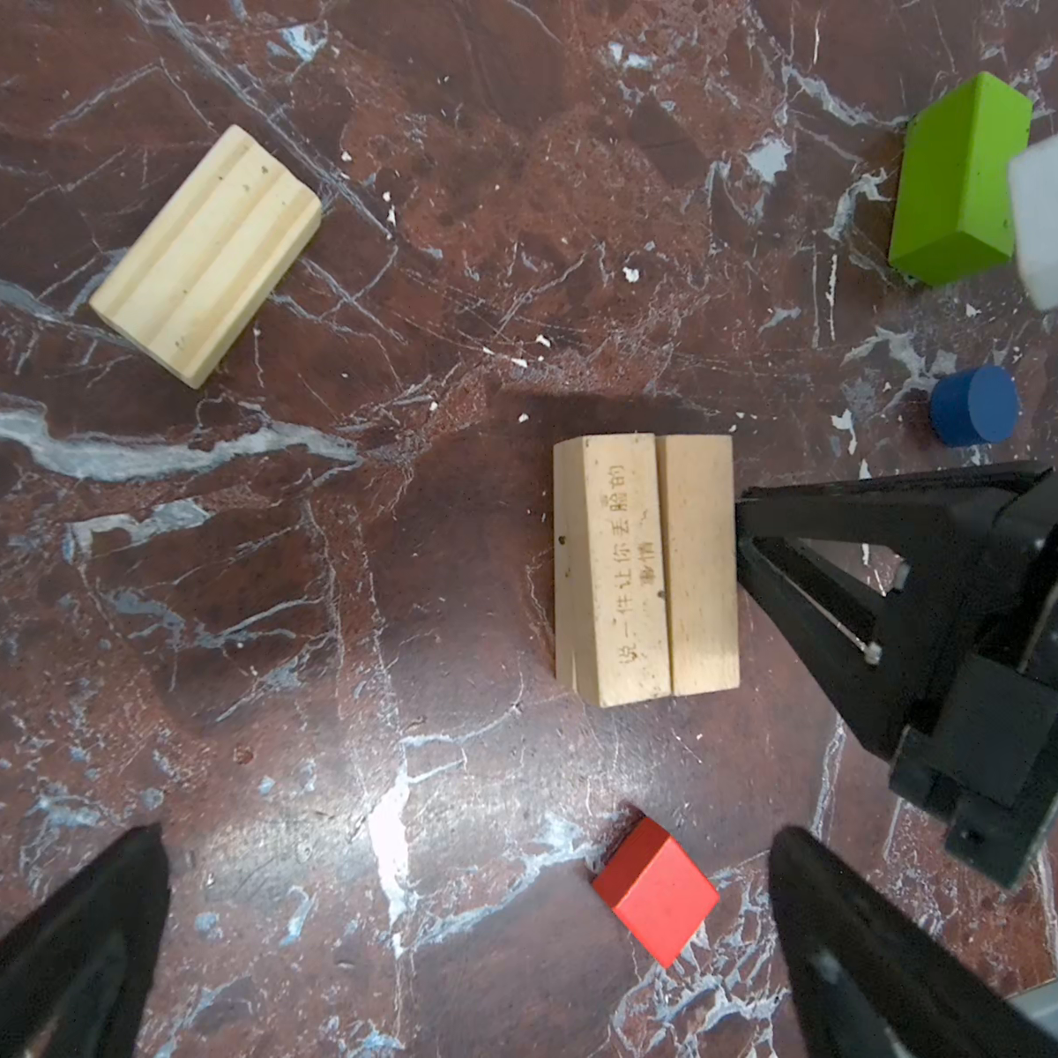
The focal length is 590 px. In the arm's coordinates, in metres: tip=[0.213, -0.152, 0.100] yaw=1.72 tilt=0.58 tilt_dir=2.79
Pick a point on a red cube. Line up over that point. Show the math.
Red cube: at (656, 890)
Spot straight below the gripper: (375, 714)
Offset right in the image ≈ 0.090 m
Offset up in the image ≈ -0.058 m
Image right, in the arm's axes = (cos(yaw), sin(yaw)) = (cos(1.72), sin(1.72)) = (-0.149, 0.989)
Image up, in the arm's axes = (-sin(yaw), cos(yaw)) = (-0.989, -0.149)
Move = offset right * image right + offset up * image up = 0.090 * (-0.149, 0.989) + (-0.058) * (-0.989, -0.149) = (0.044, 0.098) m
New position = tip + move = (0.213, -0.152) + (0.044, 0.098) = (0.257, -0.054) m
Length of the move = sqrt(0.044^2 + 0.098^2) = 0.107 m
Lined up before moving (within 0.02 m)? 0.107 >= 0.02, so no
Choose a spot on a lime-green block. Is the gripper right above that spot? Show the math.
Lime-green block: at (949, 240)
Spot straight below the gripper: (375, 714)
Offset right in the image ≈ 0.215 m
Offset up in the image ≈ 0.159 m
Image right, in the arm's axes = (cos(yaw), sin(yaw)) = (cos(1.72), sin(1.72)) = (-0.149, 0.989)
Image up, in the arm's axes = (-sin(yaw), cos(yaw)) = (-0.989, -0.149)
Move = offset right * image right + offset up * image up = 0.215 * (-0.149, 0.989) + 0.159 * (-0.989, -0.149) = (-0.189, 0.189) m
New position = tip + move = (0.213, -0.152) + (-0.189, 0.189) = (0.024, 0.037) m
Length of the move = sqrt((-0.189)^2 + 0.189^2) = 0.267 m
Lined up (within 0.02 m)? 0.267 >= 0.02, so no
